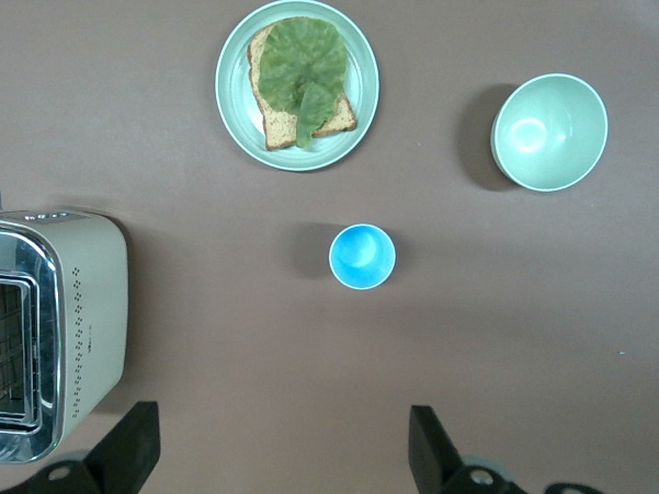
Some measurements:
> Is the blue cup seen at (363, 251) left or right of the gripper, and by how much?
I'd say 8.0 cm right.
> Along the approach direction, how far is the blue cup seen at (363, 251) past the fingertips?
Approximately 41.7 cm.
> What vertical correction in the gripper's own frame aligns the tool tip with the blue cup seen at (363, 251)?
It's 4.8 cm up.
